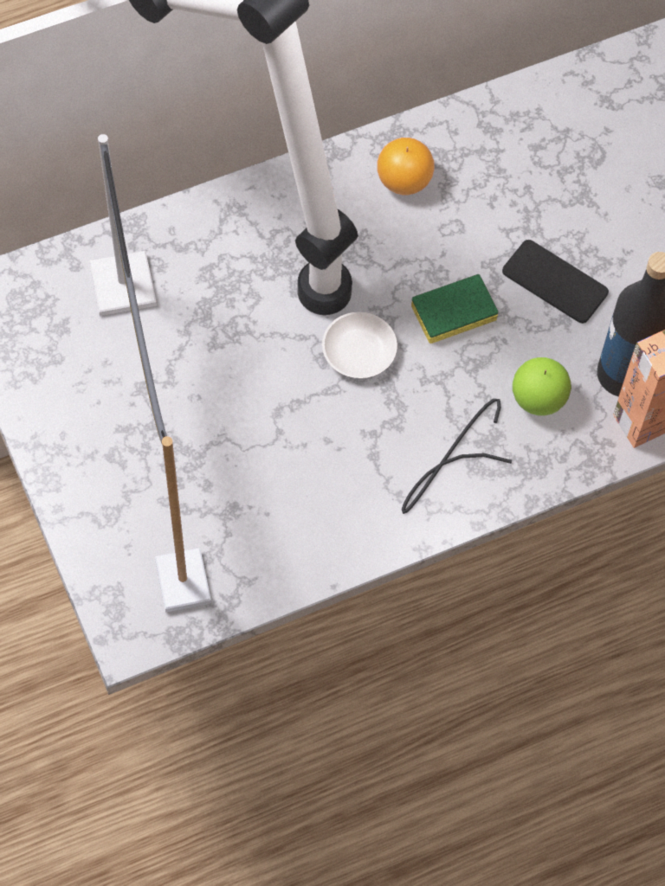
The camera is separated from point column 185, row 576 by 9 feet.
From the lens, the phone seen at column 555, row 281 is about 10 feet away.
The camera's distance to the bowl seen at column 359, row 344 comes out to 9 feet.
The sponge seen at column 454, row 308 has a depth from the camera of 9 feet.
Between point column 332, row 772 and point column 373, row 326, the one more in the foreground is point column 373, row 326.
